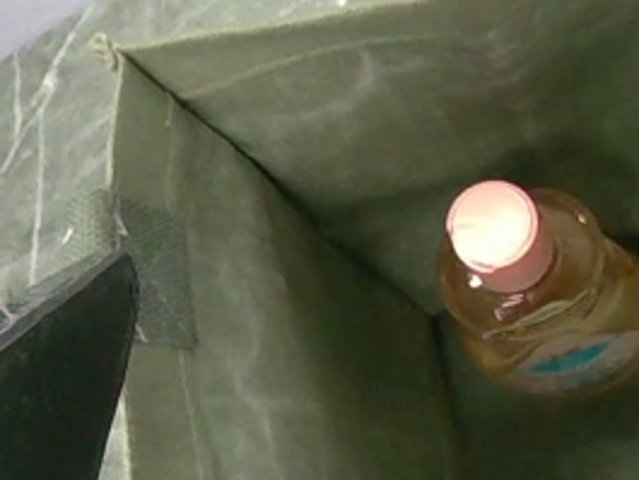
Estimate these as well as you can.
Is the point at (186, 68) nearer the camera than the point at (314, 235), or is it the reverse?
the point at (186, 68)
How far are the point at (314, 235) and the point at (157, 471) from each other?
around 14.9 centimetres
which is nearer, the point at (157, 471) or the point at (131, 30)
the point at (157, 471)
Work out how far the point at (191, 61) is from the point at (39, 18).
around 46.8 centimetres
The point at (191, 61) and the point at (39, 18): which of them is farther from the lens?
the point at (39, 18)
So how far away from us is the point at (635, 71) in this picture?
around 32.0 centimetres
What's the as-the-crow-flies distance from the point at (186, 68) to the point at (131, 30)?
around 42.2 centimetres
